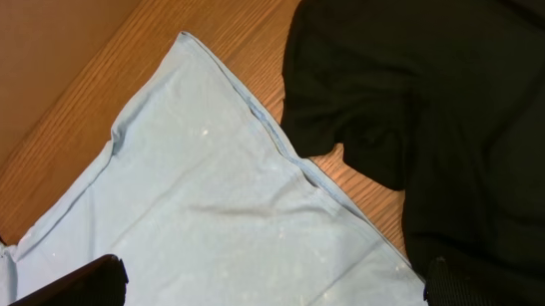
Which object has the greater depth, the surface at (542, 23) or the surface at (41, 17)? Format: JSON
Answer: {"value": "surface at (41, 17)"}
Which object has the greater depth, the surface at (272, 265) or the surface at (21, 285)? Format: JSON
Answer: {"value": "surface at (21, 285)"}
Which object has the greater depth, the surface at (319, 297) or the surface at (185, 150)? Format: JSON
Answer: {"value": "surface at (185, 150)"}
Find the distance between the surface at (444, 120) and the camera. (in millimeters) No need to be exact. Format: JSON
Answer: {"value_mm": 328}
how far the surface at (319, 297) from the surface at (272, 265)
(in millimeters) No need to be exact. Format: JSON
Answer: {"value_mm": 65}
